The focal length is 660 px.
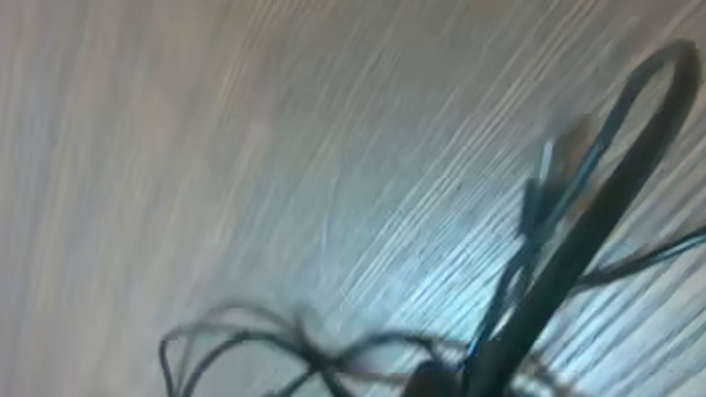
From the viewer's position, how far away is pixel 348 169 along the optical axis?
0.250 meters

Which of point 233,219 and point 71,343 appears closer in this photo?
point 233,219

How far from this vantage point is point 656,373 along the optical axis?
0.584 ft

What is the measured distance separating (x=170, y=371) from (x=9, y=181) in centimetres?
20.7

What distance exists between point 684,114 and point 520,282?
2.97 inches

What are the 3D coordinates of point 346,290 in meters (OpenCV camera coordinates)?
(-0.001, 0.036, 0.266)

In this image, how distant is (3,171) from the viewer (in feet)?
1.640

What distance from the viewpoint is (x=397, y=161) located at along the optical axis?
0.231 meters

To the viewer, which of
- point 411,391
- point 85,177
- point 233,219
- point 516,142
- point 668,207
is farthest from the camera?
point 85,177

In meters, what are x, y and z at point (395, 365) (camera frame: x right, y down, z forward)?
(0.017, 0.063, 0.255)

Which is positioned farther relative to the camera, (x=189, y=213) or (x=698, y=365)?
(x=189, y=213)

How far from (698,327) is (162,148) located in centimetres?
26.2

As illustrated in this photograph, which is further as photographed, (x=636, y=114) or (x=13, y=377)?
(x=13, y=377)

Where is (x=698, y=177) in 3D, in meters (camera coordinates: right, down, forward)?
(0.089, -0.005, 0.157)

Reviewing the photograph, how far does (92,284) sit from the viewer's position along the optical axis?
1.432ft

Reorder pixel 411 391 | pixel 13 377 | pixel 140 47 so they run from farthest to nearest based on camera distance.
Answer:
pixel 13 377 > pixel 140 47 > pixel 411 391

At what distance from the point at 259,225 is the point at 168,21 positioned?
104 millimetres

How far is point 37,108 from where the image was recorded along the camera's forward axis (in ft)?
1.435

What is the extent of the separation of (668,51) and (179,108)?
23.3 centimetres

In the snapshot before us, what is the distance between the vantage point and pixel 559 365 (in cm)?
20.1

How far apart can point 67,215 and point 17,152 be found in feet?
0.237

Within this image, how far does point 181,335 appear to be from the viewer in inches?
14.54

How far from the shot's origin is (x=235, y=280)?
1.055 feet
